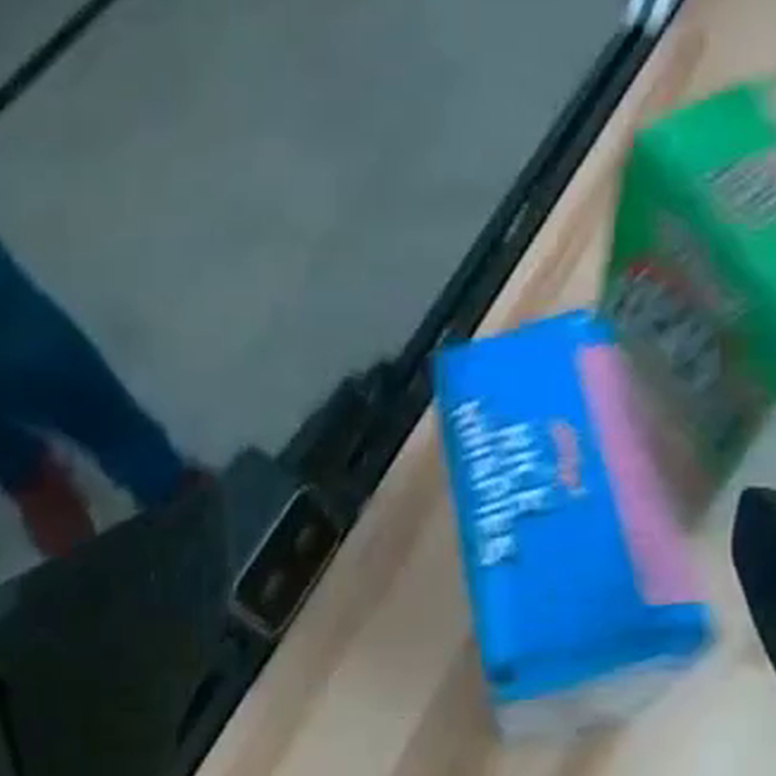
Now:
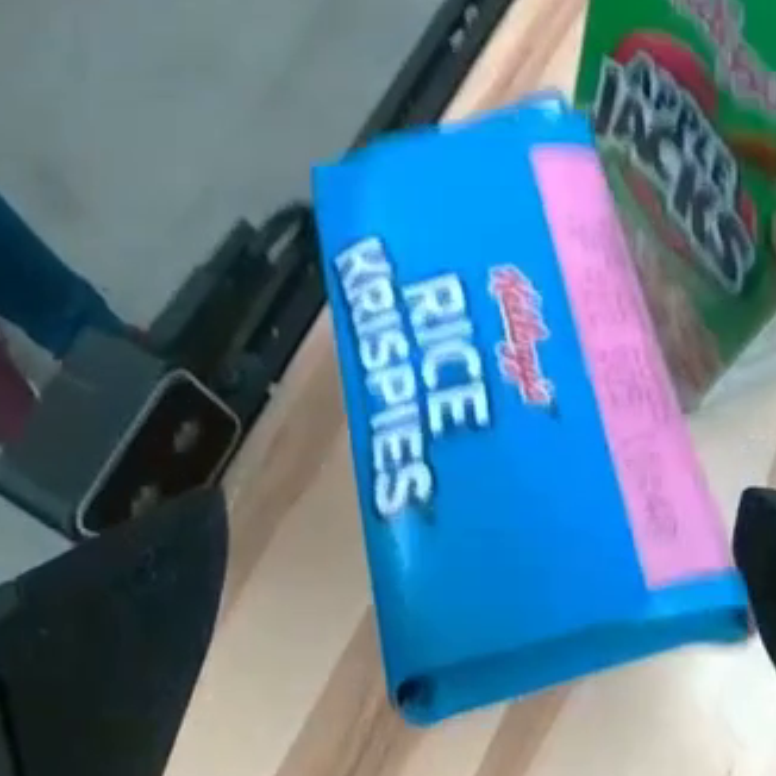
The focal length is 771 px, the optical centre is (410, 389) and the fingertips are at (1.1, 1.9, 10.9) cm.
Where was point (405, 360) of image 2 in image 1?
[498, 474]
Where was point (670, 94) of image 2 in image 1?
[666, 300]
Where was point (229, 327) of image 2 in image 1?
[332, 458]
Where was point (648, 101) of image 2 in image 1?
[652, 304]
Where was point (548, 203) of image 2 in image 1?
[579, 380]
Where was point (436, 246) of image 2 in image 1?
[517, 405]
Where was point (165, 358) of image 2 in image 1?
[296, 476]
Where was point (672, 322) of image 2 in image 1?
[677, 454]
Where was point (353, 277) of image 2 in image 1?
[463, 423]
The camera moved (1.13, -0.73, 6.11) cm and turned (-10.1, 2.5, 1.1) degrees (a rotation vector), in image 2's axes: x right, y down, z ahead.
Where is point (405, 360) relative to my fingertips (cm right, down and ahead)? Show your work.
Same point in image 1: (498, 474)
Lens distortion: small
Without the rotation = (498, 474) rotated by (10.1, -2.5, -1.1) degrees = (464, 336)
Parallax in x = 464 - 405 = 59 px
Pixels from centre = 464 - 410 = 54 px
Depth = (focal length * move right - pixels from centre * move ahead) / parallax = (771 * 1.13 - 54 * 6.11) / 59 = (871.23 - 329.94) / 59 = 541.29 / 59 = 9.2 cm
Right of the camera = (x - centre x) * depth / focal length = (405 - 410) * 9.2 / 771 = -0.1 cm
Down from the camera = (y - centre y) * depth / focal length = (360 - 389) * 9.2 / 771 = -0.3 cm
Offset = (right, down, depth) - fingertips = (-0.1, -0.3, 9.2) - (1.1, 1.9, 10.9) = (-1.2, -2.2, -1.7) cm
Between the fingers? no
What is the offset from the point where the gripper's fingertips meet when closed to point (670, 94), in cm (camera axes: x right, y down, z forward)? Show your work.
Same point in image 1: (666, 300)
Lens distortion: small
Without the rotation = (666, 300) rotated by (10.1, -2.5, -1.1) degrees = (635, 155)
Parallax in y = 155 - 94 = 61 px
Pixels from centre = 155 - 389 = -234 px
Depth = (focal length * move down - pixels from centre * move ahead) / parallax = (771 * (-0.73) - (-234) * 6.11) / 61 = (-562.83 - (-1429.74)) / 61 = 866.91 / 61 = 14.2 cm
Right of the camera = (x - centre x) * depth / focal length = (670 - 410) * 14.2 / 771 = 4.8 cm
Down from the camera = (y - centre y) * depth / focal length = (94 - 389) * 14.2 / 771 = -5.4 cm
Offset = (right, down, depth) - fingertips = (4.8, -5.4, 14.2) - (1.1, 1.9, 10.9) = (3.7, -7.3, 3.3) cm
Between the fingers? no
